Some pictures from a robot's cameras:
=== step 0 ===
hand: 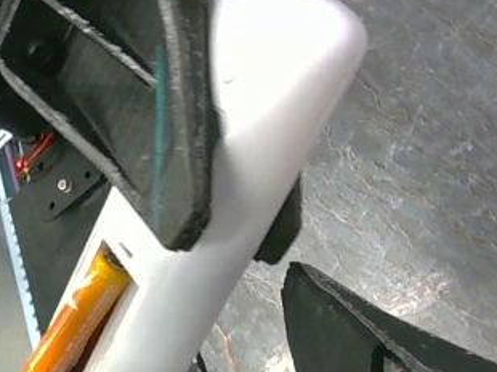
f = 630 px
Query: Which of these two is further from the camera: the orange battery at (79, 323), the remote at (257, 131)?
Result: the orange battery
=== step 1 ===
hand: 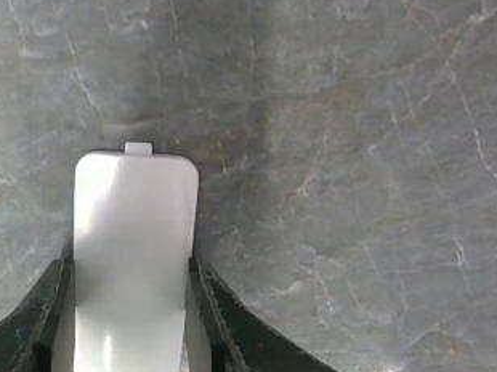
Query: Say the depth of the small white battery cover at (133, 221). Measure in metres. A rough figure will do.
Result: approximately 0.14 meters
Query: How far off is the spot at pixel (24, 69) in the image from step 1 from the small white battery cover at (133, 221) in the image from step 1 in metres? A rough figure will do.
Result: approximately 0.04 meters
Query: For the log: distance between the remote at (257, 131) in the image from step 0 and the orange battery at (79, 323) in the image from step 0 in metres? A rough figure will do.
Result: approximately 0.07 meters
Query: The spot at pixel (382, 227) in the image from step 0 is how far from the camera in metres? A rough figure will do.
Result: approximately 0.33 meters
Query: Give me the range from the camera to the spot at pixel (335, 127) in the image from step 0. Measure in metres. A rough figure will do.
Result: approximately 0.36 meters
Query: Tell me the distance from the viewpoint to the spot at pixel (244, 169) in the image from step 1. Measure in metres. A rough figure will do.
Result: approximately 0.14 meters
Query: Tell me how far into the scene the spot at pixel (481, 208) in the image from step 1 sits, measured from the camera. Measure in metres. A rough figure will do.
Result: approximately 0.16 meters
